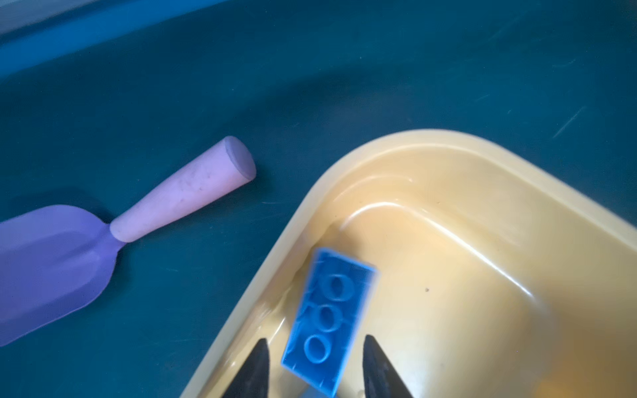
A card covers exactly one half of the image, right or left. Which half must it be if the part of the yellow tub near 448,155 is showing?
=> Left.
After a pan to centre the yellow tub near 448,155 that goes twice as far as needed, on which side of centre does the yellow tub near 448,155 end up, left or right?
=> Left.
